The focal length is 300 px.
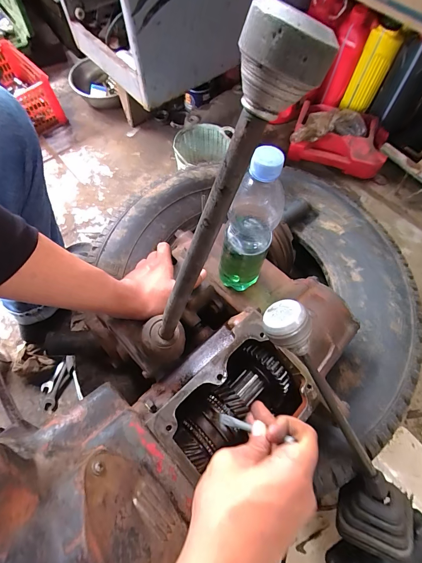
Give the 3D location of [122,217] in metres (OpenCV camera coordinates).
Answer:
(-0.193, -0.141, 0.645)

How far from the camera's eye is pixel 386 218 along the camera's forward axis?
79.7cm

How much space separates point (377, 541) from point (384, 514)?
44 millimetres

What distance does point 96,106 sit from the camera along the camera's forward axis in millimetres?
996

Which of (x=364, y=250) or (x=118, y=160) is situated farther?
(x=118, y=160)

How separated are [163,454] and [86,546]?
0.368 feet

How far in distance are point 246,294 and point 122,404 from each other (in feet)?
0.803

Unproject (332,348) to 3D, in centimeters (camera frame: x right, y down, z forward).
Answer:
(17.9, 9.8, 43.6)

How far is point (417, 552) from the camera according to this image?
45.6 centimetres

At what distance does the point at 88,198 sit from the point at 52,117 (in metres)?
0.326

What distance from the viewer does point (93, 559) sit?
0.771ft

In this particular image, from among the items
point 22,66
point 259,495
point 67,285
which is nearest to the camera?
point 259,495

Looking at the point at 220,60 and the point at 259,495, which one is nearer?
the point at 259,495

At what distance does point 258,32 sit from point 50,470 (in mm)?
381

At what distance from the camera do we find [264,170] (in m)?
0.290

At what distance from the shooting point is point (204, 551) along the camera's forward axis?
0.643ft

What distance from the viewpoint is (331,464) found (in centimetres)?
43.9

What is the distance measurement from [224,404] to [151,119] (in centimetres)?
94.7

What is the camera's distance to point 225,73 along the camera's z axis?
806 mm

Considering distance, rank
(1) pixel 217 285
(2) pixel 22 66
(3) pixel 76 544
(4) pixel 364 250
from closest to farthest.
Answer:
(3) pixel 76 544 < (1) pixel 217 285 < (4) pixel 364 250 < (2) pixel 22 66

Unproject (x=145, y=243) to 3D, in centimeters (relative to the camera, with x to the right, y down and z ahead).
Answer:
(-14.7, -8.5, 66.5)

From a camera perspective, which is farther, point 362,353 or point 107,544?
point 362,353

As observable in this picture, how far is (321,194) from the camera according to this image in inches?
26.21
